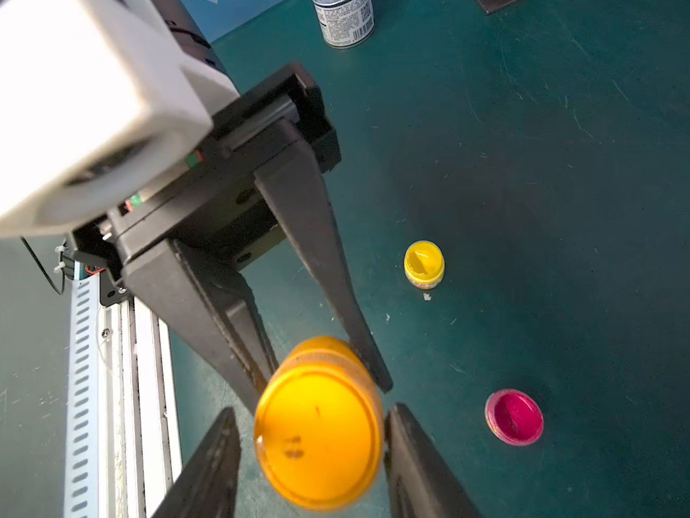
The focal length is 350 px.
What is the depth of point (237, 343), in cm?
12.3
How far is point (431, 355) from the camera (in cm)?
30.2
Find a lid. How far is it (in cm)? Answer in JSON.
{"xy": [316, 441], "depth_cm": 8.4}
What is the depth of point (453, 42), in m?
0.431
